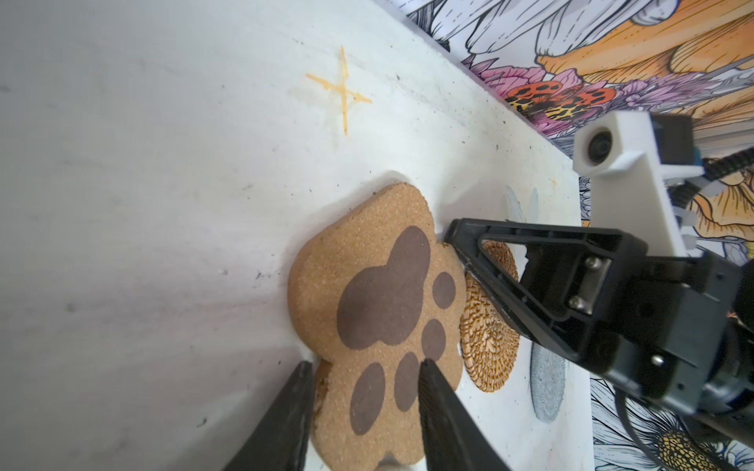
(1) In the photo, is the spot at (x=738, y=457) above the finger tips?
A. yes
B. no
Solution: B
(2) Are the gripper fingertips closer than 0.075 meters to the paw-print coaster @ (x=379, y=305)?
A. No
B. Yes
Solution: B
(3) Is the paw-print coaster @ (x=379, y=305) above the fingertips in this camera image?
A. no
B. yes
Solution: B
